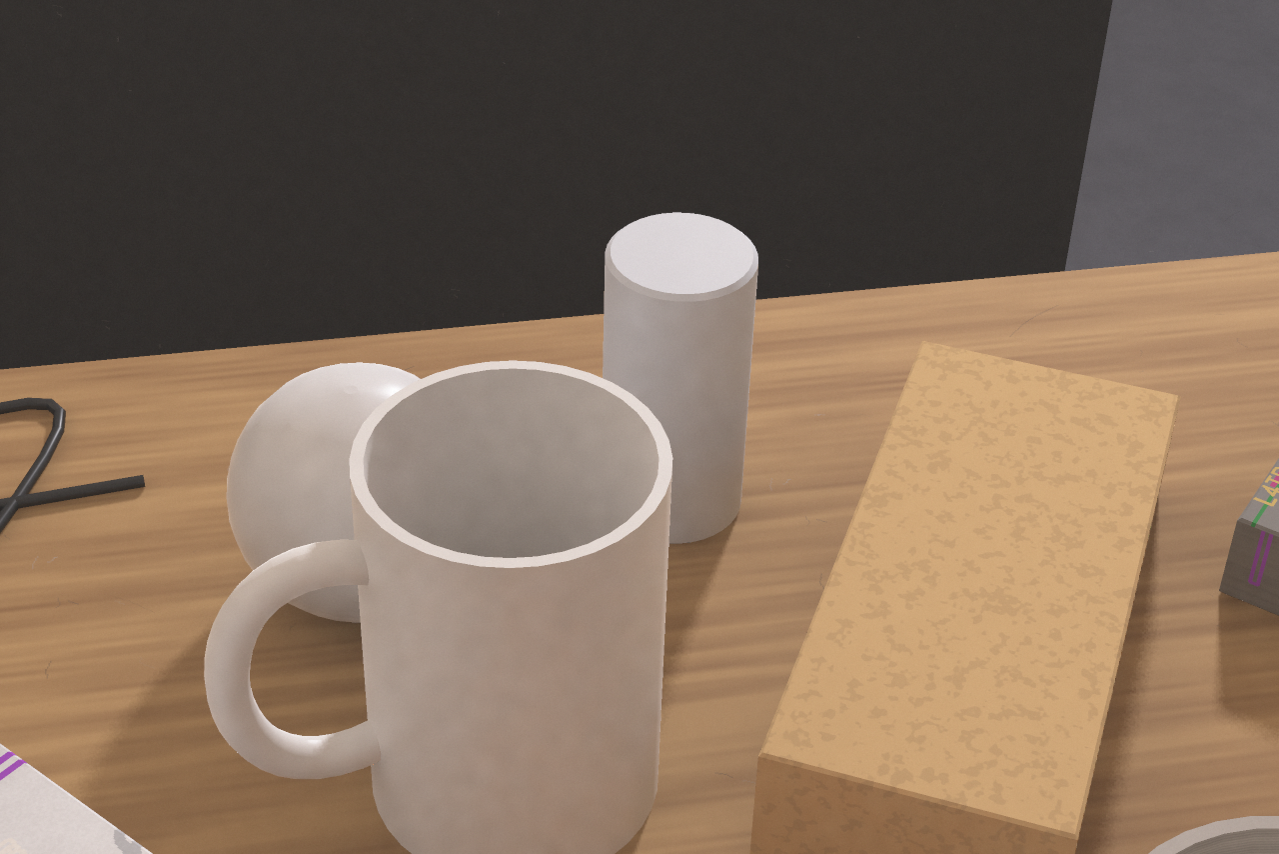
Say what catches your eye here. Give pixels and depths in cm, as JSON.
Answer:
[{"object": "cylinder", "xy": [686, 352], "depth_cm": 57.0}, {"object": "box", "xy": [970, 619], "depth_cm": 54.1}]

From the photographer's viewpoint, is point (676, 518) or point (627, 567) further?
point (676, 518)

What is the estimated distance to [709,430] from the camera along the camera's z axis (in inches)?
23.16

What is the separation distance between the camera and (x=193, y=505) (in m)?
0.620

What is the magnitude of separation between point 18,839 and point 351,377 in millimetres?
161

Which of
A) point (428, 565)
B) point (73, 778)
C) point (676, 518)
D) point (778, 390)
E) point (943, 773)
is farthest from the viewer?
point (778, 390)

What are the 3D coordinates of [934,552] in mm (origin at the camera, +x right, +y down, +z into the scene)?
(74, 31, 559)

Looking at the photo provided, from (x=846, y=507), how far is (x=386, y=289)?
1.670 feet

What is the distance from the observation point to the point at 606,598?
471 millimetres

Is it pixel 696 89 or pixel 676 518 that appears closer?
pixel 676 518

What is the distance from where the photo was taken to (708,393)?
1.903 feet

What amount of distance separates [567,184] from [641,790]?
1.927 ft

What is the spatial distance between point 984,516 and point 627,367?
10.0 centimetres

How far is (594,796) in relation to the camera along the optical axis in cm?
50.8

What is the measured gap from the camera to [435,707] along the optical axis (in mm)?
487

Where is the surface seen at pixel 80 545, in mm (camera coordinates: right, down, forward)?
(-152, 32, 606)

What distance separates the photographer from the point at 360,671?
1.876 feet

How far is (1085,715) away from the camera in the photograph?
517 millimetres
